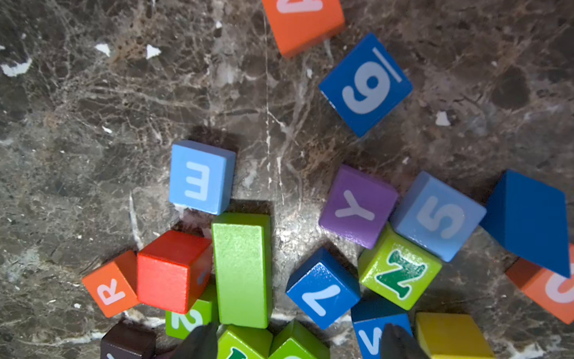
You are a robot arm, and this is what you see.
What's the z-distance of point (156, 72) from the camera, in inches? 5.8 in.
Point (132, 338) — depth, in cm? 18.8 cm.
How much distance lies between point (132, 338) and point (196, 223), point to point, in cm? 9.3 cm.
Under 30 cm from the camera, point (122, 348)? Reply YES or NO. YES.
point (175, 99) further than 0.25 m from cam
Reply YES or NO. NO.
